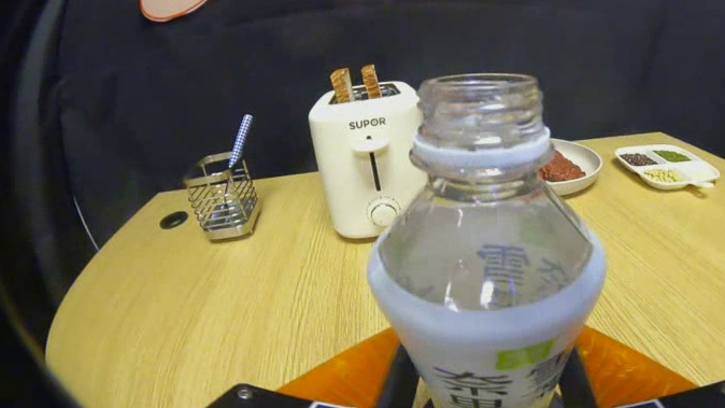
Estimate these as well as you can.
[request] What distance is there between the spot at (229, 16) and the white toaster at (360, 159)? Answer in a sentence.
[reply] A string stretched from the spot at (229, 16) to the white toaster at (360, 159) would measure 0.450 meters.
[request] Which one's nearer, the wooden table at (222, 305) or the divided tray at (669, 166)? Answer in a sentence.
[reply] From the camera's viewpoint, the closer of the wooden table at (222, 305) and the divided tray at (669, 166) is the wooden table.
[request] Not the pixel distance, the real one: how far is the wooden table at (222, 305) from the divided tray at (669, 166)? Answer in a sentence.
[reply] The wooden table at (222, 305) and the divided tray at (669, 166) sit about 0.631 meters from each other.
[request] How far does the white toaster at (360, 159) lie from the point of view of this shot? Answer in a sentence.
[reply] The white toaster at (360, 159) is at a depth of 0.332 meters.
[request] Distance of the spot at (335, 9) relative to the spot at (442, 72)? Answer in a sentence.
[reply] The real-world distance between the spot at (442, 72) and the spot at (335, 9) is approximately 0.231 meters.
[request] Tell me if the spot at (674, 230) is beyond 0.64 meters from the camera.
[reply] no
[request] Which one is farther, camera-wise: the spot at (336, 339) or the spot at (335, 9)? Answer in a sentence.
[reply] Between the spot at (336, 339) and the spot at (335, 9), the greater distance from the camera belongs to the spot at (335, 9).
